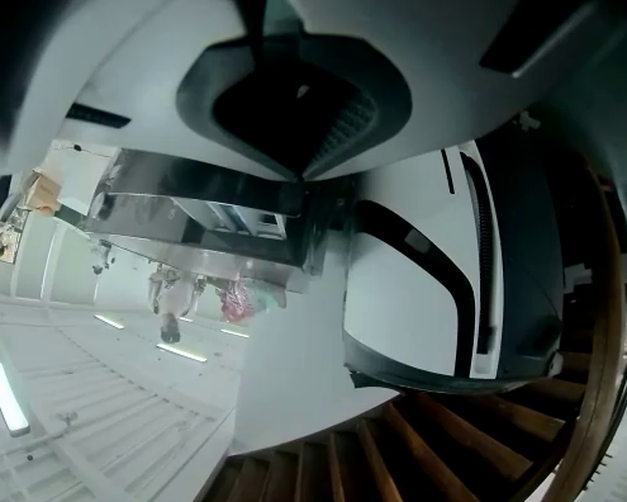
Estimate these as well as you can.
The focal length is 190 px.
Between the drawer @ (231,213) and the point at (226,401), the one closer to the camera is the drawer @ (231,213).
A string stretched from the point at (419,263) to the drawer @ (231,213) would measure 411 millimetres.
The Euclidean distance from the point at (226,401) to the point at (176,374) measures 1251 millimetres.
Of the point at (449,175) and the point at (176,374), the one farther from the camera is the point at (176,374).
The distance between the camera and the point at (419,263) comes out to 420 millimetres.
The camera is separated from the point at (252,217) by 312 millimetres.
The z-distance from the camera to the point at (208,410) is 1915 millimetres.
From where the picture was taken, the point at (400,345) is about 380 millimetres away.
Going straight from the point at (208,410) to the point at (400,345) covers 3023 millimetres.
